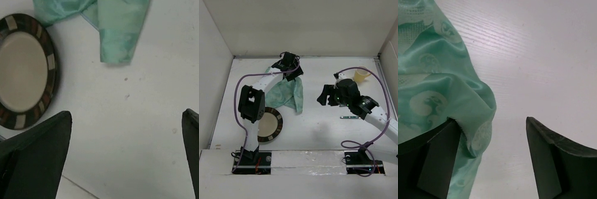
1. Give me the range from the camera to the plate @ 17,70.
Approximately 49.6 centimeters.
2. Can you estimate how far the plate @ 17,70 is from the spot at pixel 28,198?
My estimate is 43.1 centimeters.
3. I want the one farther from the camera, the spot at pixel 132,18 or the spot at pixel 45,19.
The spot at pixel 45,19 is more distant.
